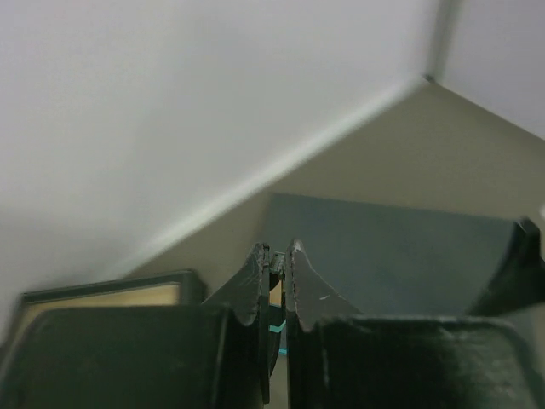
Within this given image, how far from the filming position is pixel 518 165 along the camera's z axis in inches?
25.91

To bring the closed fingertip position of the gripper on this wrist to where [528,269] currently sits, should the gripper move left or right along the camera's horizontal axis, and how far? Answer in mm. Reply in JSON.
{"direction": "right", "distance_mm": 224}

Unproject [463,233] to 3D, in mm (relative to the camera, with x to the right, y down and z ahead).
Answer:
(316, 49, 558)

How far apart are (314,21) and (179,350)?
658mm

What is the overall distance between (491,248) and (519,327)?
4.93 inches

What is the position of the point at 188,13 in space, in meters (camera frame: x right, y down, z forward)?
(-0.125, -0.271, 0.466)

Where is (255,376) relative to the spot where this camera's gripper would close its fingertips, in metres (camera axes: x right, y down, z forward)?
(-0.005, 0.012, -0.089)

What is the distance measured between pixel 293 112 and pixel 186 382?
706 millimetres

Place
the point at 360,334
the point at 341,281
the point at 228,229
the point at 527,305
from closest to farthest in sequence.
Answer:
the point at 360,334, the point at 527,305, the point at 341,281, the point at 228,229

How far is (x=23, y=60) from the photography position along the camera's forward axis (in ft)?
1.307

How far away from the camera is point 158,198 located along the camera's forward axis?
650mm

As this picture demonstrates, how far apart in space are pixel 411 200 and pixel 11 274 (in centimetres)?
74.9

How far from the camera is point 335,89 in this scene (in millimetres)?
730

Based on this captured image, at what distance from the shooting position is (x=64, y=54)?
417 millimetres

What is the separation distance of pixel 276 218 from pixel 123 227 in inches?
11.85

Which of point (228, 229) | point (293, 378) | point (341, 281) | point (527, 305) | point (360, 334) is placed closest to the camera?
point (360, 334)

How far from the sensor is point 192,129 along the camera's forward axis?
593mm

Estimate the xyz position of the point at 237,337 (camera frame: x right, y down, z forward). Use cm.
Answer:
(-0.5, 1.8, 4.5)

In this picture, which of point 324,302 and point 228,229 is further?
point 228,229

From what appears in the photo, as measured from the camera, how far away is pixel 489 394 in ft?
0.094

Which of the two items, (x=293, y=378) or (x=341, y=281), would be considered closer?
(x=293, y=378)

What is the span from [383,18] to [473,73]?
27.1 cm

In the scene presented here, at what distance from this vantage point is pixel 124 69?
0.467m

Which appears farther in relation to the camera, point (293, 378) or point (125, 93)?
point (125, 93)

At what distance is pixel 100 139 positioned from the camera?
0.512 metres

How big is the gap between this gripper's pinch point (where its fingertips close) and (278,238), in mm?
469

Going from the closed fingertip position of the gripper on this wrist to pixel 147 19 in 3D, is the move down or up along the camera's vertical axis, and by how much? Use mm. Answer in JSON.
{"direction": "up", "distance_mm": 269}
